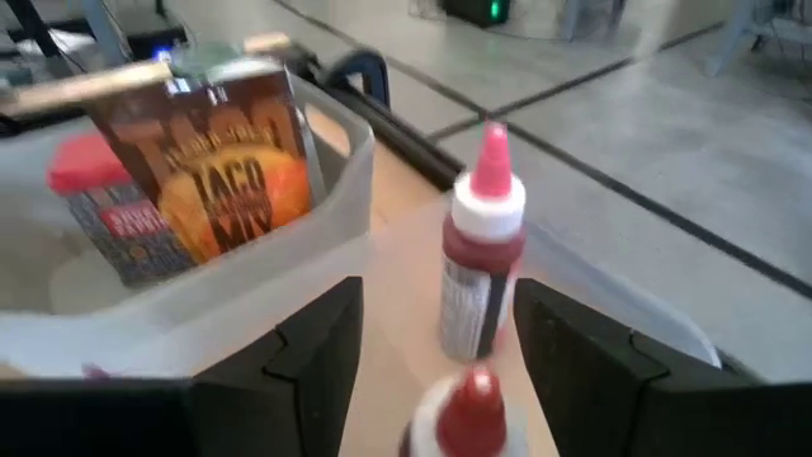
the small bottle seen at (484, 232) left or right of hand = Right.
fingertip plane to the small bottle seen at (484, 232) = 4.8 centimeters.
